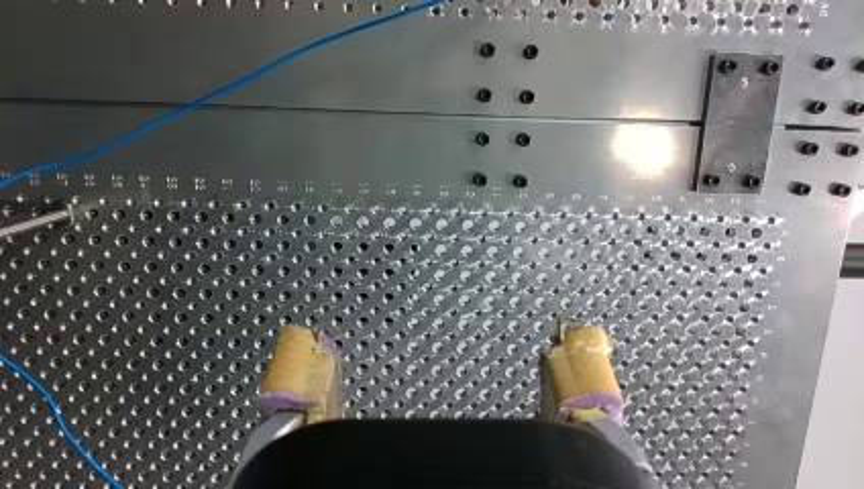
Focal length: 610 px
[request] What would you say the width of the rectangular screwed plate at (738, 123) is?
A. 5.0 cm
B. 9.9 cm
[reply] A.
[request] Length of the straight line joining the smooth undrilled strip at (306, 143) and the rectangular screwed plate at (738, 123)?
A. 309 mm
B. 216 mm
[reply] A.
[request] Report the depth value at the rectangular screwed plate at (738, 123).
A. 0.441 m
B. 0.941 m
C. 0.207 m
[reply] A.
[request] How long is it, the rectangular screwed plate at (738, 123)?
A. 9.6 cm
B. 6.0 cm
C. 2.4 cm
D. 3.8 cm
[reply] A.
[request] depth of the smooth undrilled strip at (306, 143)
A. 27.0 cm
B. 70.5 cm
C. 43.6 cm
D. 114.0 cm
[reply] C.
